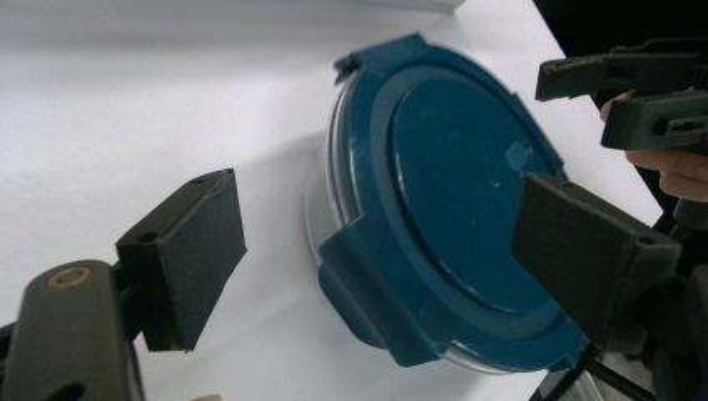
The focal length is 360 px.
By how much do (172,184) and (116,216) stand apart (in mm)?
25

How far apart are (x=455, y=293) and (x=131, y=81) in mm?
161

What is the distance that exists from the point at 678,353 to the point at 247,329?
0.134 meters

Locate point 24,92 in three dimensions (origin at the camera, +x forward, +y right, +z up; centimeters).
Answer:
(13.5, -12.4, 4.1)

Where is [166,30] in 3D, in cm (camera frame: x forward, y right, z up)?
(17.7, -9.2, 8.4)

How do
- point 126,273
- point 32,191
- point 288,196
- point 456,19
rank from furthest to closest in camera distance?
point 456,19 → point 288,196 → point 32,191 → point 126,273

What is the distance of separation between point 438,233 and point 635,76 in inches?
7.52

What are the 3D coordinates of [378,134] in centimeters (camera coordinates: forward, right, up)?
(13.4, 0.9, 2.4)

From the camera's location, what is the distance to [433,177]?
0.455 feet

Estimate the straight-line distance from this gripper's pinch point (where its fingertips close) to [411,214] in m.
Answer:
0.018

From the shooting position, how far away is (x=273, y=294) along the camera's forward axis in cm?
15.9

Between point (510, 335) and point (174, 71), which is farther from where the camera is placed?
point (174, 71)

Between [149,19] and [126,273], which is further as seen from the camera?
[149,19]

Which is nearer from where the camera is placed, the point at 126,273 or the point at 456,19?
the point at 126,273

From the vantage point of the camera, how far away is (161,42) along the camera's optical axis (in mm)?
173

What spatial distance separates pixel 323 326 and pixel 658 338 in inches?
4.92

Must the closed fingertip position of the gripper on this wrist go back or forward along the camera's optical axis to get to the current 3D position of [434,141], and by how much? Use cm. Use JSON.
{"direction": "forward", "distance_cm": 3.5}

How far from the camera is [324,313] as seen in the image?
6.63 inches

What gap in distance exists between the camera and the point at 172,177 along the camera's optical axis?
0.504ft

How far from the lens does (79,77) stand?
0.147m

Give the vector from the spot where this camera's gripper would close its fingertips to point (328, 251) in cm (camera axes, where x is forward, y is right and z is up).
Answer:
(0.6, -1.8, -1.4)

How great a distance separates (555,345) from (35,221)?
0.642 feet

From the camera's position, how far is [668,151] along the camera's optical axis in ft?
0.736

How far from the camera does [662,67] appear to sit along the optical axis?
21.3 cm

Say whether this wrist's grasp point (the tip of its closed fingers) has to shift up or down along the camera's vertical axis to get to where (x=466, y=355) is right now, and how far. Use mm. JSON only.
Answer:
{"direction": "down", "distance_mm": 48}

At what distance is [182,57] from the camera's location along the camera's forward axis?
0.177 m

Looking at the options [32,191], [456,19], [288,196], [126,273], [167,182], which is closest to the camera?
[126,273]
